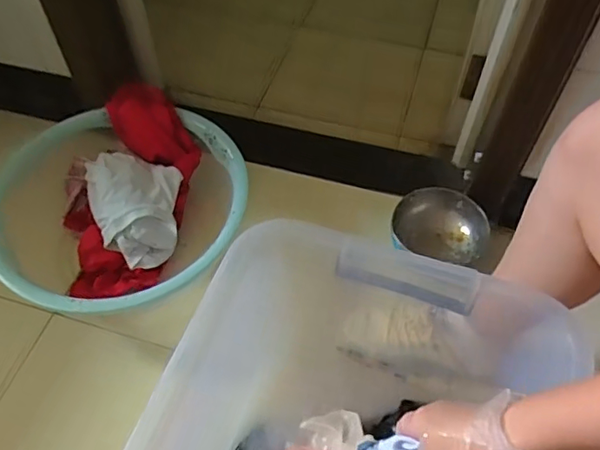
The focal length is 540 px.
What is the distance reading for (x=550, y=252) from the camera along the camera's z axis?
0.510 m

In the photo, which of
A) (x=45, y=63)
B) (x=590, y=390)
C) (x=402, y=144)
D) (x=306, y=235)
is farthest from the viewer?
(x=402, y=144)

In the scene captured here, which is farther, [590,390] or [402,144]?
[402,144]

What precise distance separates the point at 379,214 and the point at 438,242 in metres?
0.131

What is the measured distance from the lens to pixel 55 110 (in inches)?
39.47

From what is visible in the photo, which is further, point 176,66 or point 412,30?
point 412,30

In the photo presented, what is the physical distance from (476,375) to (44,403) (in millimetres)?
648

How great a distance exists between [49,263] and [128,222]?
0.676 feet

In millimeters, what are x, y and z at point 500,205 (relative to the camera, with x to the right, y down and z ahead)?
(328, -32, 881)

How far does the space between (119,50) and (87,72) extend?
0.230 ft

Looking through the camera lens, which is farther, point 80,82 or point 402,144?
point 402,144

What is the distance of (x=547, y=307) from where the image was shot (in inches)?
20.06

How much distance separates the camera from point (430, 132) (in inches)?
40.88

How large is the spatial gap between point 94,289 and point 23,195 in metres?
0.210

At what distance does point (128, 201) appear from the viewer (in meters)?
0.795

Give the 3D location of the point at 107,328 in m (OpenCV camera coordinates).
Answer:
(-0.291, 0.157, 0.812)

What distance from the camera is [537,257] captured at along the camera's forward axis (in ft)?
1.720

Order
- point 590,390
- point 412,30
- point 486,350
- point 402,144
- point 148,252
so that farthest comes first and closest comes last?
point 412,30 → point 402,144 → point 148,252 → point 486,350 → point 590,390

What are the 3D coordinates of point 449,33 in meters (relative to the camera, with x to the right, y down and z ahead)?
(0.432, -0.554, 1.557)

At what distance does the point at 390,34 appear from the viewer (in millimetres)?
1570

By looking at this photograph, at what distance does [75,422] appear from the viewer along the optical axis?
84.2 centimetres

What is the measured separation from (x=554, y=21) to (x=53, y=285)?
0.846 meters

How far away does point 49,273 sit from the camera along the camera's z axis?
897 mm
